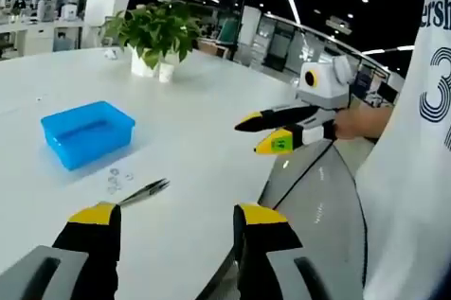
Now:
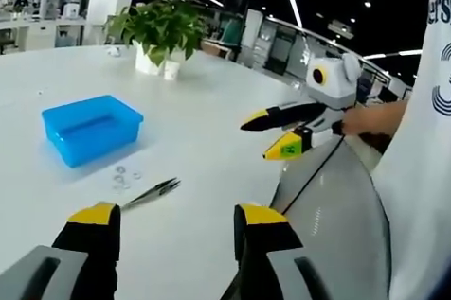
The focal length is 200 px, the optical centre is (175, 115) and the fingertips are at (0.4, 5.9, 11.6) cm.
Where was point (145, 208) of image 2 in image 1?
[136, 207]
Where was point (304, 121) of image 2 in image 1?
[296, 121]
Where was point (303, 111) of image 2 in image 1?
[296, 113]
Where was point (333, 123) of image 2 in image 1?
[324, 121]
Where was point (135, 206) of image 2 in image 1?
[126, 205]
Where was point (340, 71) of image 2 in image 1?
[331, 74]
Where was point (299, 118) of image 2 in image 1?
[292, 120]
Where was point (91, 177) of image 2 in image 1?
[88, 178]
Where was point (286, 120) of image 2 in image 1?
[279, 122]
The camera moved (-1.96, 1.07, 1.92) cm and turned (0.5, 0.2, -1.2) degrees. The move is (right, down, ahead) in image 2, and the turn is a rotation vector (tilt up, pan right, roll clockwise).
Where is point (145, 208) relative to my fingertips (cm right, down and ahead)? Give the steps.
In image 1: (136, 207)
Lens distortion: too large to triangulate
Depth ≈ 25.8 cm
Right of the camera ≈ -4.2 cm
Down from the camera ≈ 13.0 cm
From the fingertips = (right, down, depth) − fingertips = (-4.2, 13.0, 25.8) − (0.4, 5.9, 11.6) = (-4.6, 7.1, 14.2) cm
Between the fingers? no
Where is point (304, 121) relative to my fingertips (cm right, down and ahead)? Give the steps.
In image 1: (296, 121)
Lens distortion: too large to triangulate
Depth ≈ 26.3 cm
Right of the camera ≈ 19.9 cm
Down from the camera ≈ 0.9 cm
From the fingertips = (right, down, depth) − fingertips = (19.9, 0.9, 26.3) − (0.4, 5.9, 11.6) = (19.5, -5.0, 14.7) cm
Between the fingers? no
